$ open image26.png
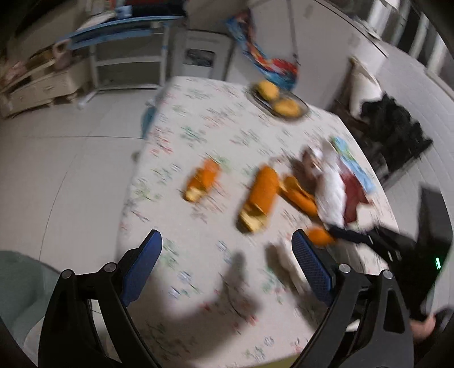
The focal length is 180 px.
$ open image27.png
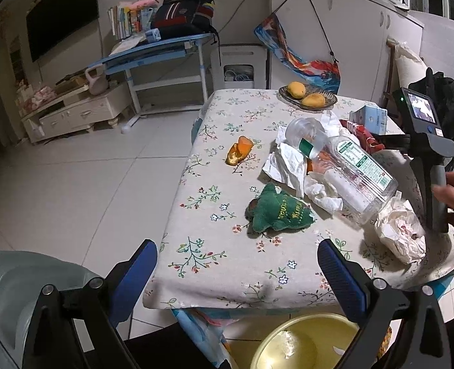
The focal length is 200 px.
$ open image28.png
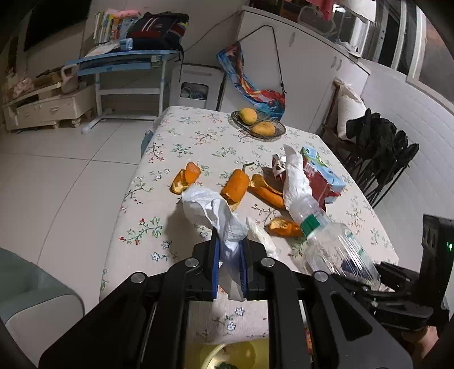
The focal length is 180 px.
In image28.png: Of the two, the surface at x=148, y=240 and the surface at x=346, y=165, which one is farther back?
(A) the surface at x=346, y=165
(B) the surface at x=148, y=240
A
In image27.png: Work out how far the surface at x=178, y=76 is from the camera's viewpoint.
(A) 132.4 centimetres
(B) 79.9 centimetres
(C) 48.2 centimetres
A
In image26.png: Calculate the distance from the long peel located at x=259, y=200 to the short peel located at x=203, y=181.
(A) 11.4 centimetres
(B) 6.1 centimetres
B
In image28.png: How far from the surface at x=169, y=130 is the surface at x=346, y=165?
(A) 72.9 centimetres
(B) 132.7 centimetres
B
